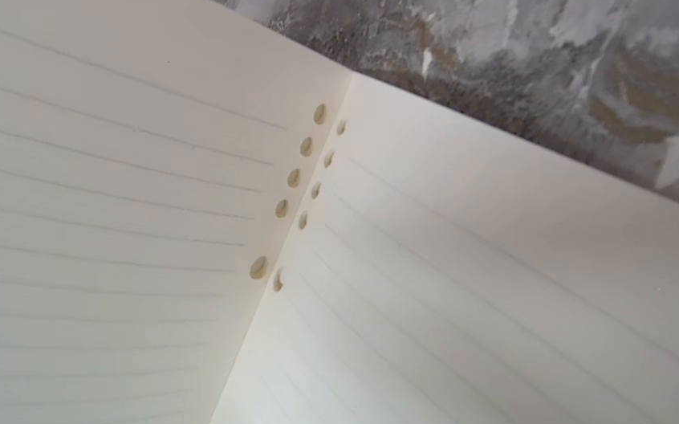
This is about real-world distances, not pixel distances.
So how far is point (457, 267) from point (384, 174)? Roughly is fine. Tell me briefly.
They're about 0.03 metres apart.
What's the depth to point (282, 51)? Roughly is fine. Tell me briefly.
The depth is 0.13 metres.
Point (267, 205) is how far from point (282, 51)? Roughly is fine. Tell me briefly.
Somewhere around 0.04 metres.
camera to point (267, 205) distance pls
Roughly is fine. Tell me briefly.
The camera is 0.15 metres from point (267, 205).
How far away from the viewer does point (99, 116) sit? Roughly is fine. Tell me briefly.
It's roughly 0.11 metres from the lens.
